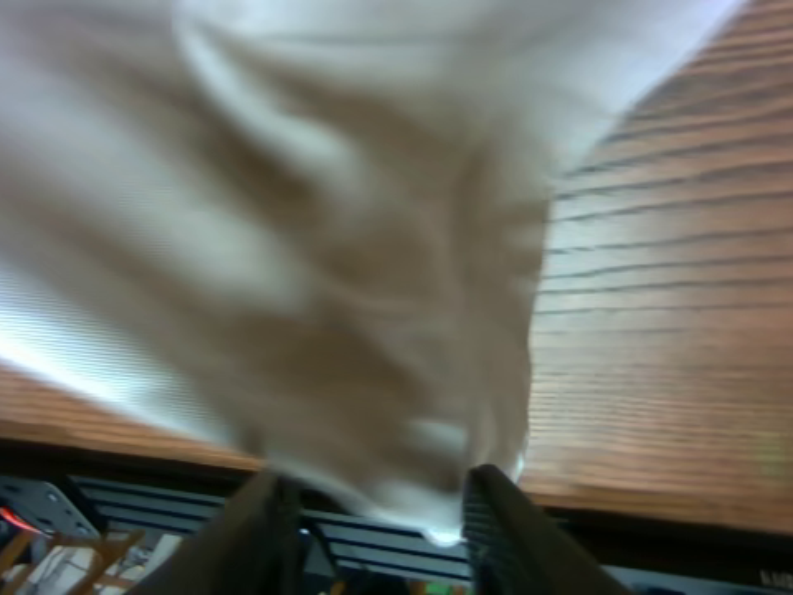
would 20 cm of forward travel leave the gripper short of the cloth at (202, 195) no
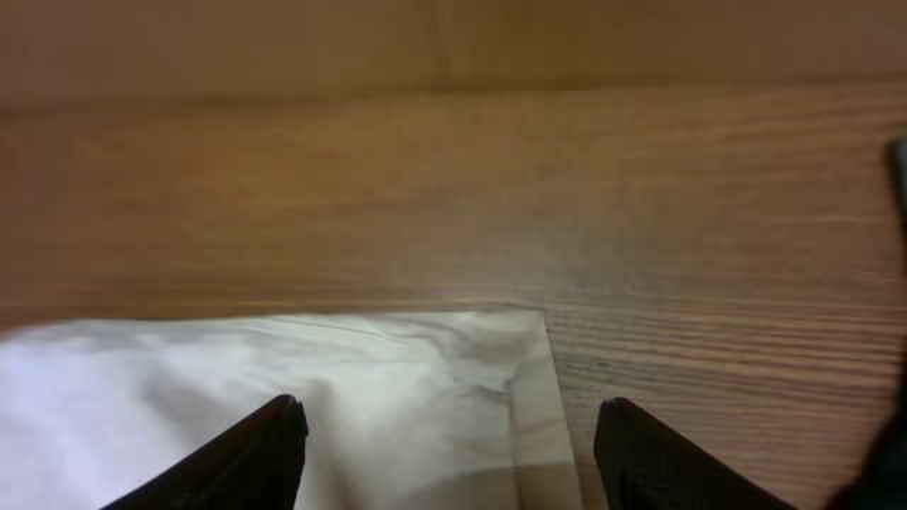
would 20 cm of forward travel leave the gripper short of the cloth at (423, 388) no
